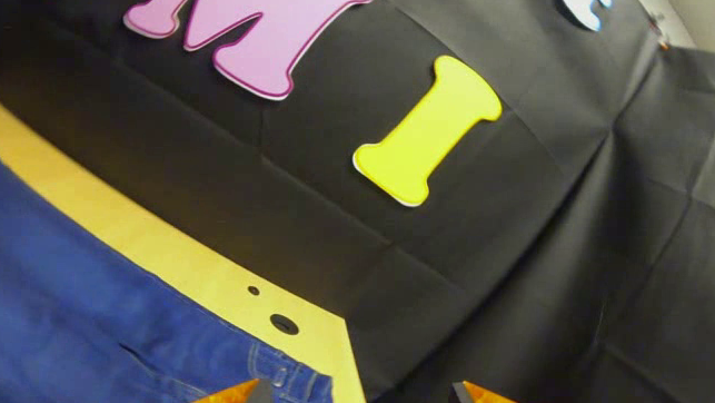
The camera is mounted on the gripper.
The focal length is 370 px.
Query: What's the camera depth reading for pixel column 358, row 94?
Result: 20.2 inches or so.
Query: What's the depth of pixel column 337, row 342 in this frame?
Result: Looks like 22.6 inches.
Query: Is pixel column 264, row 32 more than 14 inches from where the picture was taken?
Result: yes
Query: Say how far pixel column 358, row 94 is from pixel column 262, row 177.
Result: Just about 8.3 inches.
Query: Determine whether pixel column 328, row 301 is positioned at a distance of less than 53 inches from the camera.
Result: yes
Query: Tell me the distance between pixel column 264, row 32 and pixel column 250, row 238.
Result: Roughly 15.3 inches in a straight line.
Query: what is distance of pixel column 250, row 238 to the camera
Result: The depth is 23.0 inches.
